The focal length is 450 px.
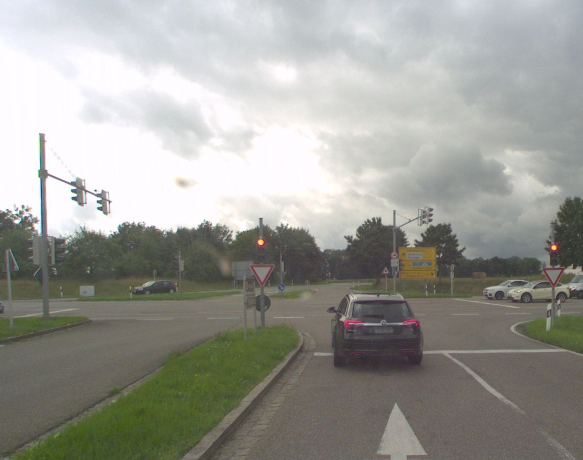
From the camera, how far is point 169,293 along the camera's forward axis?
1680 inches

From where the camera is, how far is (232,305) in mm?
30860

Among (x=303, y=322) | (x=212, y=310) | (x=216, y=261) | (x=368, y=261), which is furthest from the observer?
(x=216, y=261)

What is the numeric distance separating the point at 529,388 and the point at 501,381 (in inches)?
25.5

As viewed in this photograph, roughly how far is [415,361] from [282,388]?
8.85 ft

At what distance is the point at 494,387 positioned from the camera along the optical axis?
630cm

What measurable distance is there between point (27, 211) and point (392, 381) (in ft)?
250

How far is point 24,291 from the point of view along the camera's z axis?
50.2m

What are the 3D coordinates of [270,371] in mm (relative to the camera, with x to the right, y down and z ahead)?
(-318, 2412, 7789)

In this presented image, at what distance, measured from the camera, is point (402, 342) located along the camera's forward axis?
8089 millimetres

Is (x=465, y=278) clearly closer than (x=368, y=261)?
Yes

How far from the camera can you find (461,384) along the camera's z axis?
6.59 meters

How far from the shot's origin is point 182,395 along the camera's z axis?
6.22m

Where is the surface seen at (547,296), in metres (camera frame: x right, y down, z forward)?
(18.74, 4.58, 29.94)

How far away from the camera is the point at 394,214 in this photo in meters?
38.9

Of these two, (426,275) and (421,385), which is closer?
(421,385)

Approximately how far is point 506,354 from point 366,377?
13.1 feet

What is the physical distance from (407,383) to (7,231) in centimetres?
5933

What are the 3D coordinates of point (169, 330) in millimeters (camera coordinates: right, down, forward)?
(-4336, 3696, 17579)

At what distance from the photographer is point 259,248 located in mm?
77906

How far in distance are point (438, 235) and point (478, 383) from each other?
49.3 meters

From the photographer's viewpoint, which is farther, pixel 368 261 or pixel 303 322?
pixel 368 261

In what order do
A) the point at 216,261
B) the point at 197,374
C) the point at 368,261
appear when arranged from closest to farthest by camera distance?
the point at 197,374, the point at 368,261, the point at 216,261
